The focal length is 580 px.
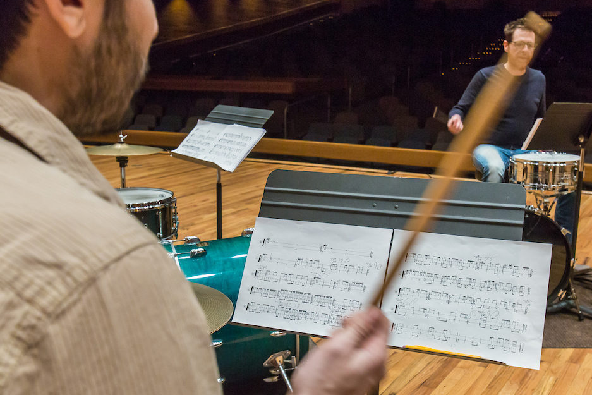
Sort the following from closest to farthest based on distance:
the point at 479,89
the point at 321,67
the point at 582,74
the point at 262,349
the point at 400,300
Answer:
the point at 400,300 → the point at 262,349 → the point at 479,89 → the point at 582,74 → the point at 321,67

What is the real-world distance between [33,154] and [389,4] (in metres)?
9.67

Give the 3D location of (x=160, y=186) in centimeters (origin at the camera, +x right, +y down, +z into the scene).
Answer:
(-133, -10, 582)

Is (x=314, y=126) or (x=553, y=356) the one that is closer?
(x=553, y=356)

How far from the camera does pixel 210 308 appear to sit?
1612mm

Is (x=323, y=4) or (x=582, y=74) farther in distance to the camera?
(x=323, y=4)

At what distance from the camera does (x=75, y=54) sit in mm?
477

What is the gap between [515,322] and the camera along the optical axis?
118cm

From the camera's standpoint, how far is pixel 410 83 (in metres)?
8.19

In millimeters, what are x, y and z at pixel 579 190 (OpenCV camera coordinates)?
(1426, -35, 2884)

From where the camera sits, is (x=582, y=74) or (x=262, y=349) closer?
(x=262, y=349)

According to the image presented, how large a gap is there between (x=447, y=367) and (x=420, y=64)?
657 centimetres

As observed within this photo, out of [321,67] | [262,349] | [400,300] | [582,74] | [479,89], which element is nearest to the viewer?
[400,300]

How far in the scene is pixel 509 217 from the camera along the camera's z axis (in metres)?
1.24

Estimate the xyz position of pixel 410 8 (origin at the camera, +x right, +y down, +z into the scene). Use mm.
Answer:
(1816, -2994, 9253)

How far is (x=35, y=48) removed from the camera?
0.46 meters

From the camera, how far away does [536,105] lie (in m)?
3.49

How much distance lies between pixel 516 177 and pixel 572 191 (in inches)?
12.4

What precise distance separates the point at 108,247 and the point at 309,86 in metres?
7.93

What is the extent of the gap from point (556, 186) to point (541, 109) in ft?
2.98

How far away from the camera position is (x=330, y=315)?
1275 mm

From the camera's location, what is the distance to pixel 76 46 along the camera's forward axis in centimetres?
47

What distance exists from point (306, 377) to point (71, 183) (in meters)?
0.31
